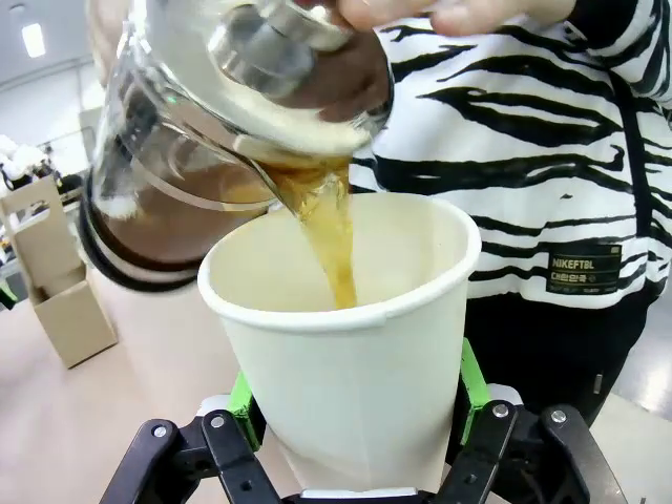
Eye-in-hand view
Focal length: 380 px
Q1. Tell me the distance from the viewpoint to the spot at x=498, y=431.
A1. 3.5 in, roughly.

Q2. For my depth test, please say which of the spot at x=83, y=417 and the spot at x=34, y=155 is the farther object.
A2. It would be the spot at x=34, y=155.

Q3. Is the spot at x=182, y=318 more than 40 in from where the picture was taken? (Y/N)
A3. N

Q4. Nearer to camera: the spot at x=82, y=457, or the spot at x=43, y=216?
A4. The spot at x=82, y=457 is the nearer one.

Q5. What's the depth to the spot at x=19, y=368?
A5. I'd say 15.3 in.

